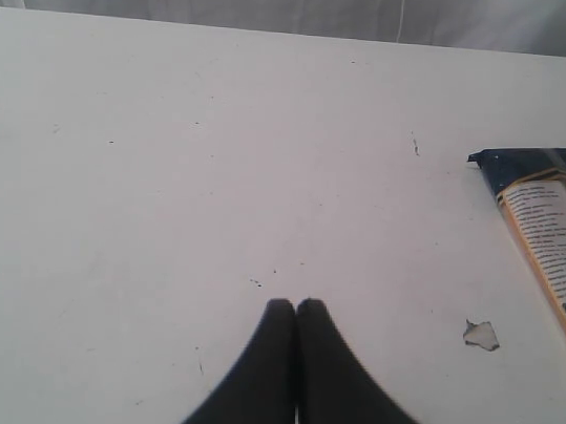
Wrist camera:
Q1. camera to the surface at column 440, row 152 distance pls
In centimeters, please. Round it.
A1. 48

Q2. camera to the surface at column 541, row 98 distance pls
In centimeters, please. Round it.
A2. 59

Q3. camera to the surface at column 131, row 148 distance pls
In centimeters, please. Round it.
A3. 45

